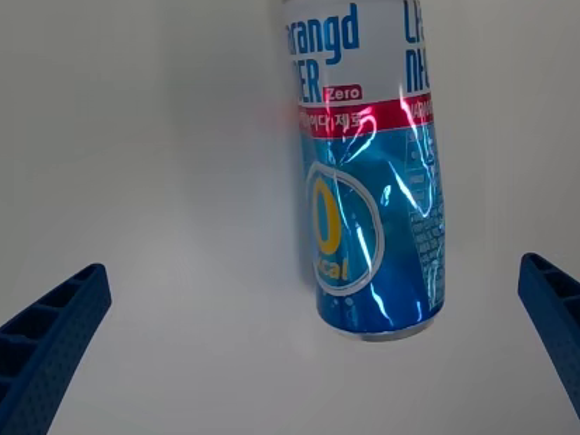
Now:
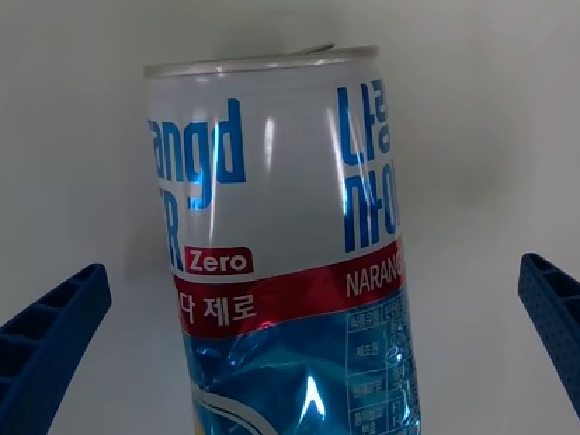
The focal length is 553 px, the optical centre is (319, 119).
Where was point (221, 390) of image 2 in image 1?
[343, 168]
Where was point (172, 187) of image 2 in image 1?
[314, 55]
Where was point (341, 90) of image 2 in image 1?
[405, 1]
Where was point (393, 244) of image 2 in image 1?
[429, 94]
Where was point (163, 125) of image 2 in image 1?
[308, 22]
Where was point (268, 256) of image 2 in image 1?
[369, 90]
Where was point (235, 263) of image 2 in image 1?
[353, 93]
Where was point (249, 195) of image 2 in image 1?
[360, 55]
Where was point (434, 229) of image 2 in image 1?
[435, 117]
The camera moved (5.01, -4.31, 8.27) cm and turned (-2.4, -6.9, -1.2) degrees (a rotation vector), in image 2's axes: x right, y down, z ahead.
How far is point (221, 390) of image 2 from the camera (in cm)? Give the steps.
In image 1: (343, 168)
Lens distortion: small
Corrected for the turn = (343, 168) rotated by (2.4, 6.9, 1.2) degrees = (409, 146)
Shift in y = 146 − 390 = -244 px
Pixels from centre = 146 − 119 = 27 px
Depth = (focal length × move down − pixels from centre × move ahead) / shift = (553 × (-4.31) − 27 × 8.27) / (-244) = (-2383.43 − 223.29) / (-244) = -2606.72 / (-244) = 10.7 cm
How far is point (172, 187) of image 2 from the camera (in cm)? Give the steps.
In image 1: (314, 55)
Lens distortion: small
Corrected for the turn = (314, 55) rotated by (2.4, 6.9, 1.2) degrees = (383, 31)
Shift in x = 383 − 172 = 211 px
Pixels from centre = 383 − 319 = 64 px
Depth = (focal length × move right − pixels from centre × move ahead) / shift = (553 × 5.01 − 64 × 8.27) / 211 = (2770.53 − 529.28) / 211 = 2241.25 / 211 = 10.6 cm
